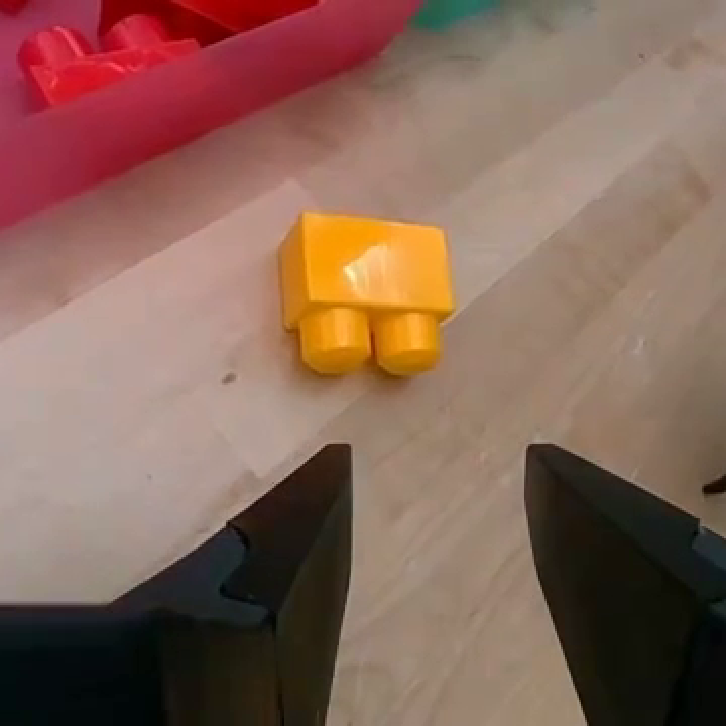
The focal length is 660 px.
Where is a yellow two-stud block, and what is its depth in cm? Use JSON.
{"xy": [364, 265], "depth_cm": 26.0}
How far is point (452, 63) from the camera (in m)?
0.359
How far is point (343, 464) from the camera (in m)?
0.099
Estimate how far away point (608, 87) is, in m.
0.411
